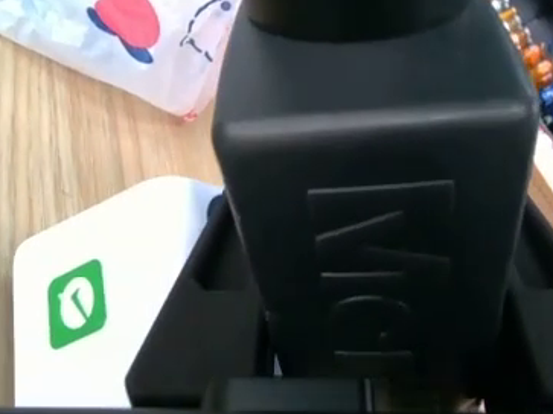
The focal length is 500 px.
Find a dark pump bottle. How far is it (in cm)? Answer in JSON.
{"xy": [378, 116], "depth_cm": 5.2}
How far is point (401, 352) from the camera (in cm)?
7.2
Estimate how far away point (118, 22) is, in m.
0.209
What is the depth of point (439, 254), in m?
0.060
